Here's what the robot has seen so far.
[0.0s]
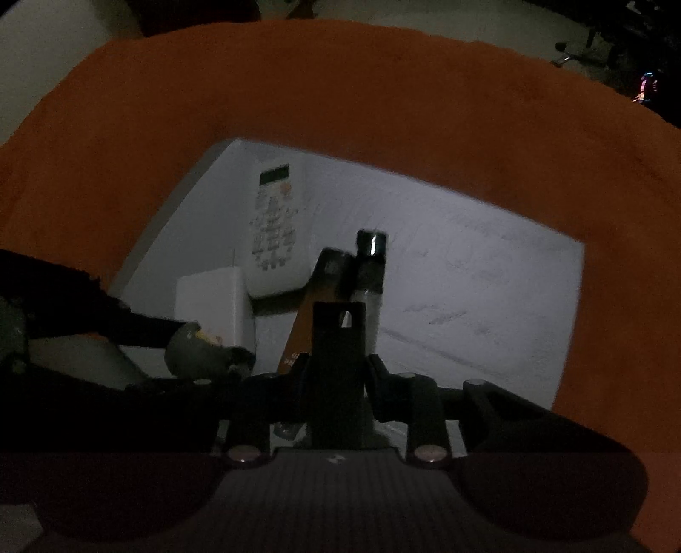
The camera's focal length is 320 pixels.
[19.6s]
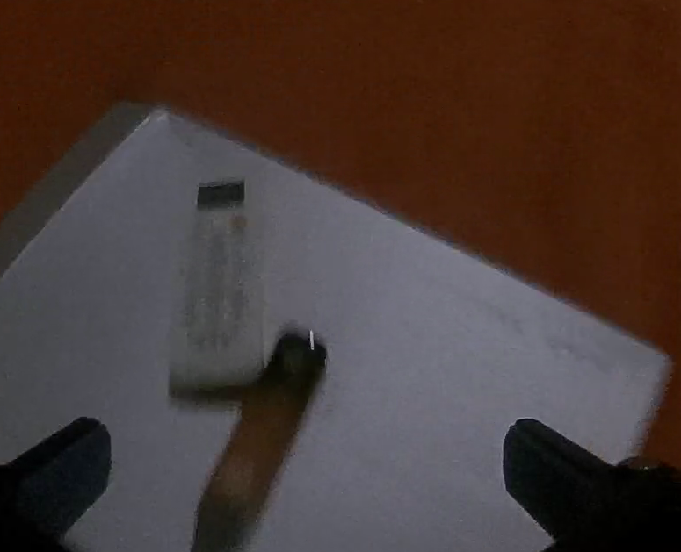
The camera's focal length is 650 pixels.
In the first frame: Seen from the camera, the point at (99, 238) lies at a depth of twenty-eight centimetres.
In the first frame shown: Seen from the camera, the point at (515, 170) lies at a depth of twenty-four centimetres.
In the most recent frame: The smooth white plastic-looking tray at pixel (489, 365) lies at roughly thirty-two centimetres from the camera.
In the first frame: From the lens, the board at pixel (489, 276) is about twenty centimetres away.
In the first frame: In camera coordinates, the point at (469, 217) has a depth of twenty-two centimetres.
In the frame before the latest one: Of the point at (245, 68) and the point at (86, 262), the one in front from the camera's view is the point at (86, 262).
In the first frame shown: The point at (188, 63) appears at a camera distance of thirty-nine centimetres.
